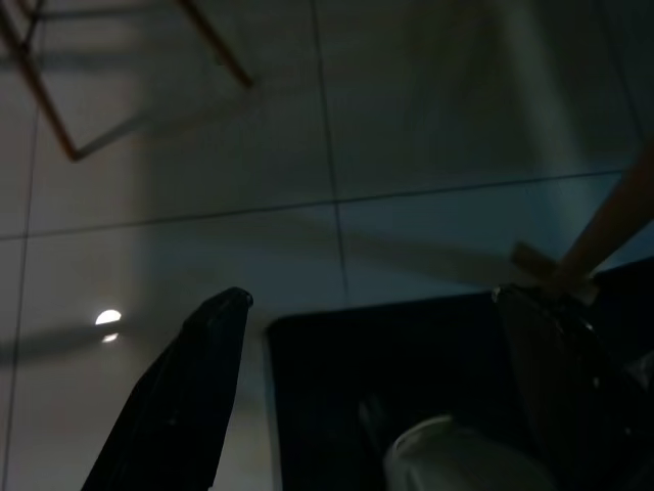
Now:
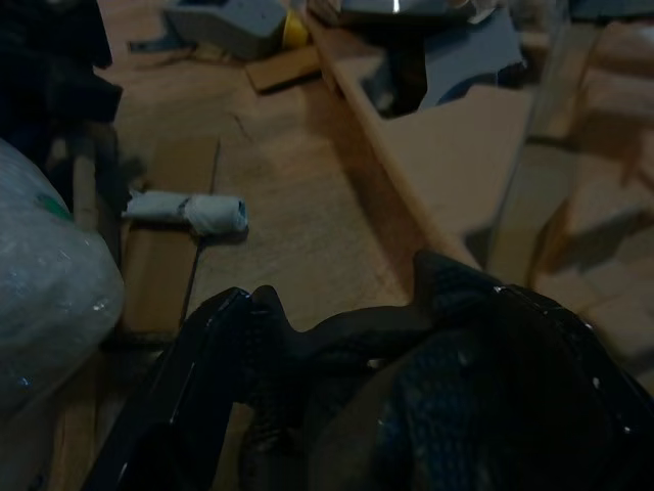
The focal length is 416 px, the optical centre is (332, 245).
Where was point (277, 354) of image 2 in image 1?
moved
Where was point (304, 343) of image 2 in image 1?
moved
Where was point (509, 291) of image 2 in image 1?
on the gripper
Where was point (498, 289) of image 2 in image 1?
on the gripper
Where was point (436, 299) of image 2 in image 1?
moved
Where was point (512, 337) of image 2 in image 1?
on the gripper
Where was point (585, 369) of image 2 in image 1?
on the gripper
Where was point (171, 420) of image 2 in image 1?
on the gripper
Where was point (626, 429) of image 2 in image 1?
on the gripper
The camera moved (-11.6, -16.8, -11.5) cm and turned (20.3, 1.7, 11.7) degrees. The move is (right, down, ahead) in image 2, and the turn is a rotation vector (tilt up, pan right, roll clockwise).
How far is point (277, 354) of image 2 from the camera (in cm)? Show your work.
Match in image 1: it moved, so can't triangulate
Depth ~ 10.1 cm
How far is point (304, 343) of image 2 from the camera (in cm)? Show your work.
Match in image 1: it moved, so can't triangulate
Depth ~ 10.4 cm
